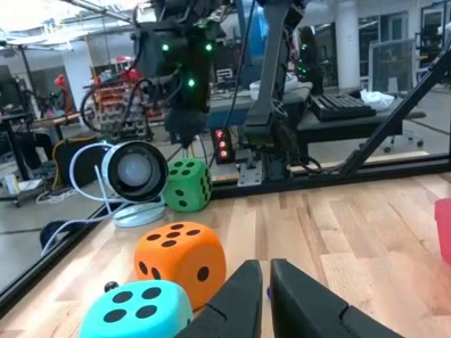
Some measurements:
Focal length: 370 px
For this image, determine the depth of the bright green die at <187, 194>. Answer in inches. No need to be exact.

27 in

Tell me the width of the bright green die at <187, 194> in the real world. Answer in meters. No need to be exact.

0.09 m

